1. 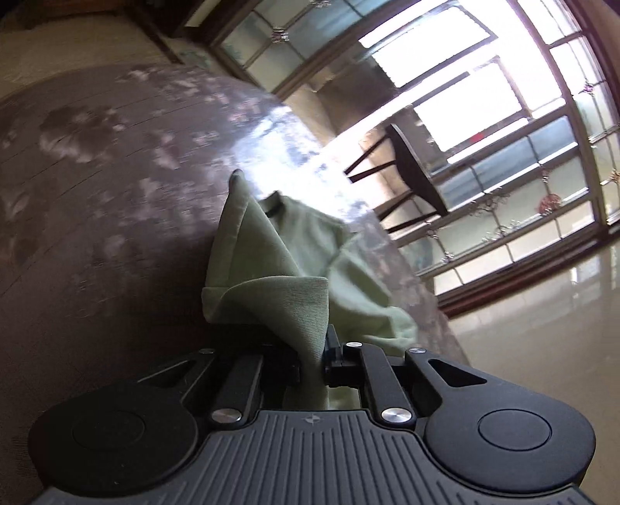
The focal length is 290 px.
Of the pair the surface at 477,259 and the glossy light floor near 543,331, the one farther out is the surface at 477,259.
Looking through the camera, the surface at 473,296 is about 256 centimeters away.
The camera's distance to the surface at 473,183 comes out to 212 centimeters.
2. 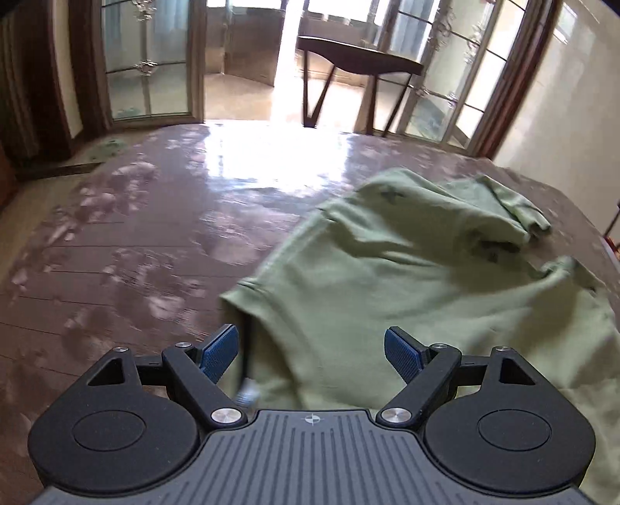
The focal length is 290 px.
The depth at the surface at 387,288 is 27 centimeters.
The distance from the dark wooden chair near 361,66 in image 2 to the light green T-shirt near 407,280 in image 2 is 100 centimeters.
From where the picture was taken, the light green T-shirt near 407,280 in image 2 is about 28 centimeters away.
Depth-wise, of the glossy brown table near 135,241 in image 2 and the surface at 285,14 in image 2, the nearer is the glossy brown table near 135,241 in image 2.
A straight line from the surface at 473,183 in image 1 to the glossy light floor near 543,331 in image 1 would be 139 centimeters long.
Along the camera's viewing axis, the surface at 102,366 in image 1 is 16 centimeters out.
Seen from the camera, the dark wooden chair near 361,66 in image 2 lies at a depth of 91 centimeters.
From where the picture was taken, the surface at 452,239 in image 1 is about 246 centimeters away.
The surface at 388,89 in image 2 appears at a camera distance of 198 centimeters.
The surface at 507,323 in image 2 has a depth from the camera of 24 centimeters.
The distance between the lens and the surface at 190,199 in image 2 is 31 centimeters.
